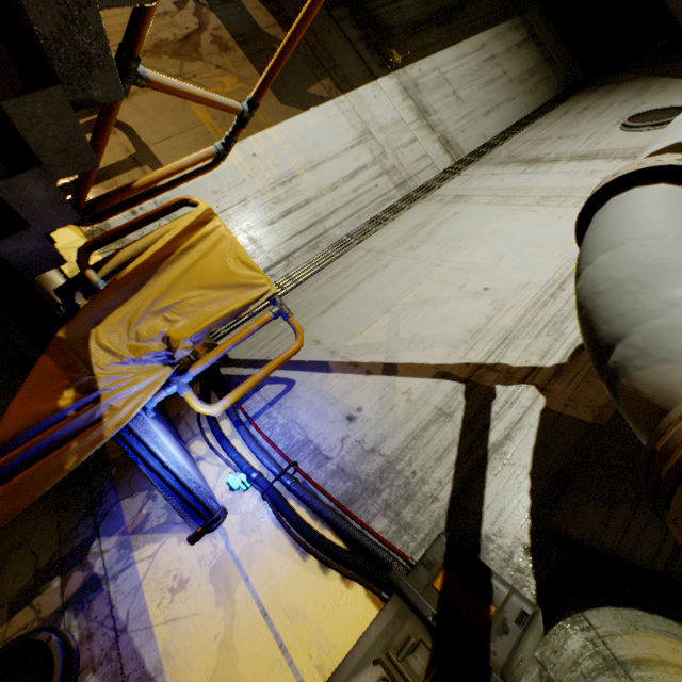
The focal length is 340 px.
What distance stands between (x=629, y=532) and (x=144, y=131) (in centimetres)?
627

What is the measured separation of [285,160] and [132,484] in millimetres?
4800

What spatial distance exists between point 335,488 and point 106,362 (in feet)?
5.84

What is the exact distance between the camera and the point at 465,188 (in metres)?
5.63

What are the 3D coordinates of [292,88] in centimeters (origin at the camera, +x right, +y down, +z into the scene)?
(-80, -413, 559)

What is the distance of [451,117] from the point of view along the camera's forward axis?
6.75 m

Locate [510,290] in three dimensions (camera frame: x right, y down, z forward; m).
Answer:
(1.65, -0.49, 3.30)

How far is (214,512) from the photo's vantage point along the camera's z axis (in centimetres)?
236

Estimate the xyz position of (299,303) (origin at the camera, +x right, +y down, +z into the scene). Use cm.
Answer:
(-53, -49, 439)

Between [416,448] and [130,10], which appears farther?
[130,10]

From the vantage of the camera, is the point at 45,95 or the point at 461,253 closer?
the point at 45,95

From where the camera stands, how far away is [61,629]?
2.11m

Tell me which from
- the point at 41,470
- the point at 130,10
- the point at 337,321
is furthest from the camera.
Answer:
the point at 130,10

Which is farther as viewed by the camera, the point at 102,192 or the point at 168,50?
the point at 168,50

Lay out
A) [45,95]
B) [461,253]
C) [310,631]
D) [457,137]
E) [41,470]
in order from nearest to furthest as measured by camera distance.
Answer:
[45,95], [310,631], [41,470], [461,253], [457,137]

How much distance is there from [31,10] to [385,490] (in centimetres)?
268

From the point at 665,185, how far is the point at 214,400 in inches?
141

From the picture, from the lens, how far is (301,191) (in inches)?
210

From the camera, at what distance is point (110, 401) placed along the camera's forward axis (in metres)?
2.23

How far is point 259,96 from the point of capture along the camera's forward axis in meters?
2.50

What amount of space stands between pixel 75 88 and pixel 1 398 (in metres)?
3.75

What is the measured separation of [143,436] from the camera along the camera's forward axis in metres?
2.29

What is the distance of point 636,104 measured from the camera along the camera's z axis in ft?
20.1
